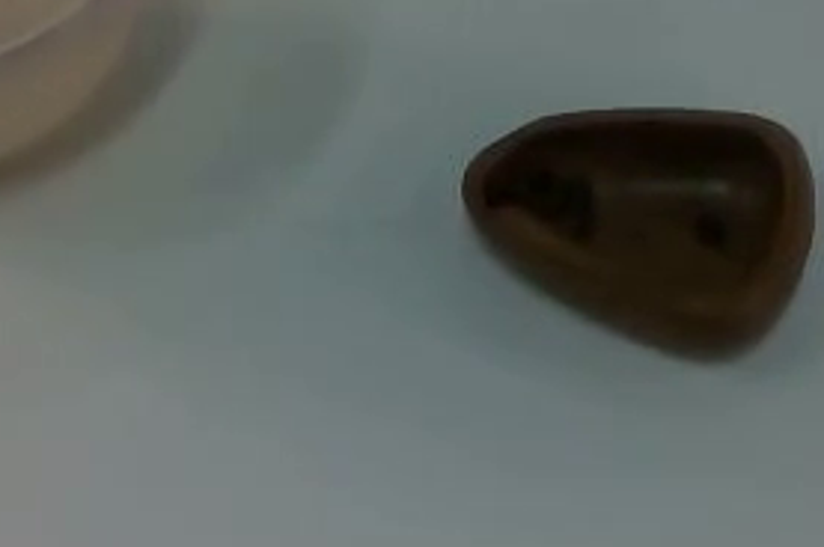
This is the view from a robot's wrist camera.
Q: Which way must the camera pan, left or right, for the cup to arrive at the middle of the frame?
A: Right.
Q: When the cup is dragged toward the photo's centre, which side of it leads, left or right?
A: Left.
